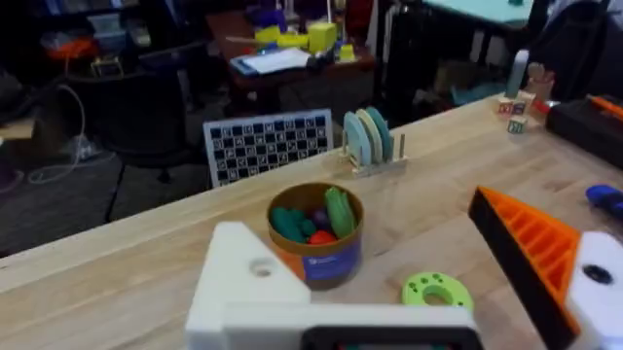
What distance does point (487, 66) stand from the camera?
8.529ft

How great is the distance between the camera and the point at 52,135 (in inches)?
104.51

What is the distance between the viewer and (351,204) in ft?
1.745

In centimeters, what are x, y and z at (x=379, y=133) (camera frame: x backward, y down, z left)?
(-68.7, -8.8, -13.6)

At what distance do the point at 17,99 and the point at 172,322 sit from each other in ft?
9.799

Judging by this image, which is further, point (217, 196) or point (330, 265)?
point (217, 196)

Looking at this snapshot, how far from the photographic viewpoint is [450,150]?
79.6 cm

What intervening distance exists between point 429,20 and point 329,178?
194.5 centimetres

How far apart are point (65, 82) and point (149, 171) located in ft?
3.551

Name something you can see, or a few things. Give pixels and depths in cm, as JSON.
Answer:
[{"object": "holder", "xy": [378, 167], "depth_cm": 73.7}]

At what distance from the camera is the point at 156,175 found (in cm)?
242.7

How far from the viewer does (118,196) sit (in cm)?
223.8

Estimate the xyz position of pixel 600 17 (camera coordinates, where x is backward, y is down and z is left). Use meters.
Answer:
(-1.339, -0.612, -1.099)

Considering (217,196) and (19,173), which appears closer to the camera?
(217,196)

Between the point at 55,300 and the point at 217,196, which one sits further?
the point at 217,196

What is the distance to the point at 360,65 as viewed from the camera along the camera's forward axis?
164.7 centimetres

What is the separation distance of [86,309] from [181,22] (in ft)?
11.668

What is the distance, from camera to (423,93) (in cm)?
246.1
